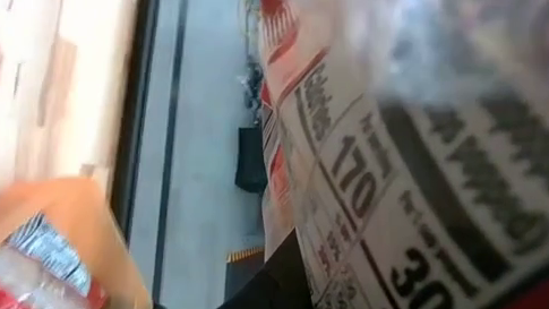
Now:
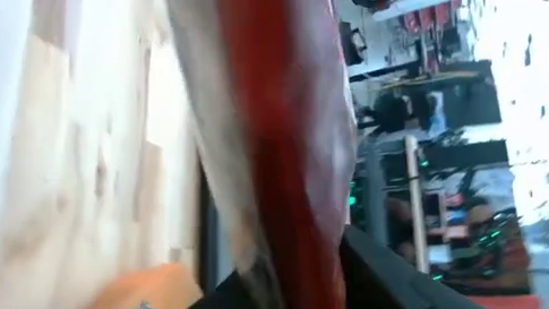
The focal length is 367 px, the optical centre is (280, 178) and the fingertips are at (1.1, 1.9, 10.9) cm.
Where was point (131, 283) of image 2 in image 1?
[31, 193]
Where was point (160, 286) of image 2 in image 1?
[69, 202]
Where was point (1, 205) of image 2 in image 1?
out of view
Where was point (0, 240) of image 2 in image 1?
out of view
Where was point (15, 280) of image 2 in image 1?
out of view
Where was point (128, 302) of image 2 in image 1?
[26, 213]
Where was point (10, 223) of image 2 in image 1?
out of view
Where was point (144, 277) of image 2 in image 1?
[47, 189]
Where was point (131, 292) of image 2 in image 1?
[31, 203]
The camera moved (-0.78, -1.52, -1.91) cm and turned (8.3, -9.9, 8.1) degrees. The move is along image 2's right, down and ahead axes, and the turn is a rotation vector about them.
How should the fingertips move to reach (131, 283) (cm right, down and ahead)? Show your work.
In image 1: (31, 193)
Lens distortion: small, but the point shifts too little to triangulate reliably
Estimated depth: about 32.3 cm
Right of the camera: about -13.2 cm
Down from the camera: about 9.4 cm
Offset = (right, down, depth) - fingertips = (-13.2, 9.4, 32.3) - (1.1, 1.9, 10.9) = (-14.3, 7.5, 21.4) cm
Between the fingers? no
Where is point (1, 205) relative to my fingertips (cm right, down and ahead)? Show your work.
In image 1: out of view, so can't triangulate
Estimated depth: about 26.7 cm
Right of the camera: about -20.6 cm
Down from the camera: about 2.0 cm
Offset = (right, down, depth) - fingertips = (-20.6, 2.0, 26.7) - (1.1, 1.9, 10.9) = (-21.7, 0.1, 15.8) cm
Between the fingers? no
